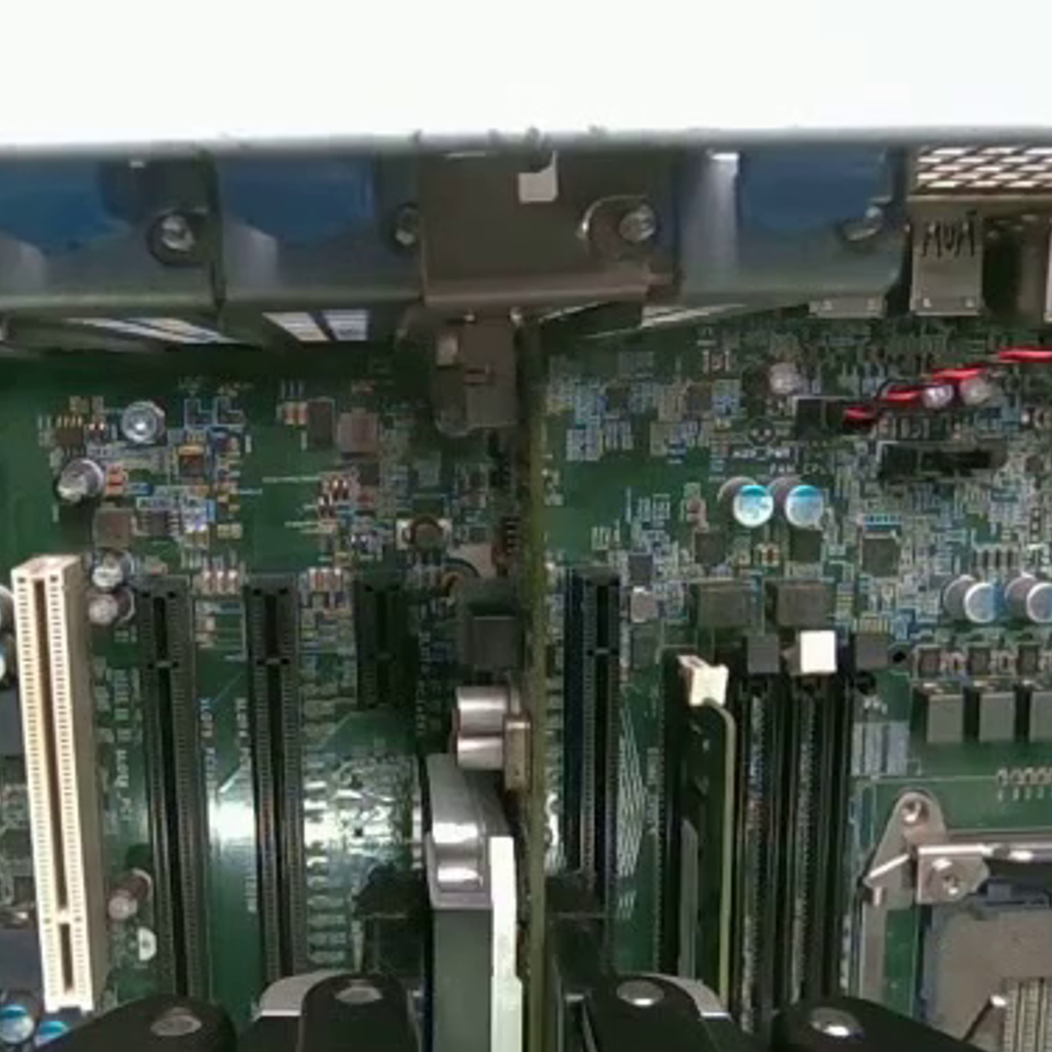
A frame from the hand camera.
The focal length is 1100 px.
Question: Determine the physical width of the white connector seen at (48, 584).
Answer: Close to 12mm.

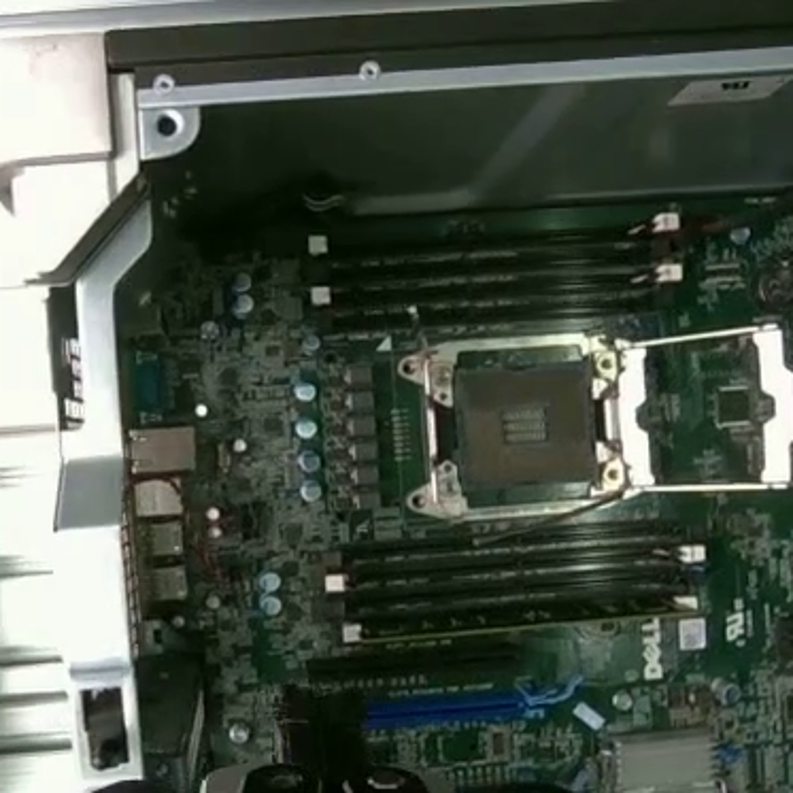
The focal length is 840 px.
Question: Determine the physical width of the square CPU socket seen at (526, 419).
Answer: Close to 57mm.

